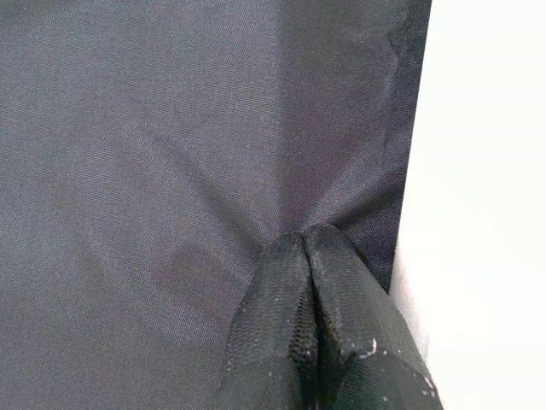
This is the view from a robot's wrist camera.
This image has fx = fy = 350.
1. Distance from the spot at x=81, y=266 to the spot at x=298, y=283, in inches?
3.0 inches.
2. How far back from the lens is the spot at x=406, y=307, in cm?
8.0 centimeters.
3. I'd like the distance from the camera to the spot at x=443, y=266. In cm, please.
7.6 centimeters.
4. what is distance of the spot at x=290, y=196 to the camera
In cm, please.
9.8 centimeters.
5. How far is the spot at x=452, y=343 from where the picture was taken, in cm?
6.7 centimeters.
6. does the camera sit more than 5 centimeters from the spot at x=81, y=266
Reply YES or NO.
YES.
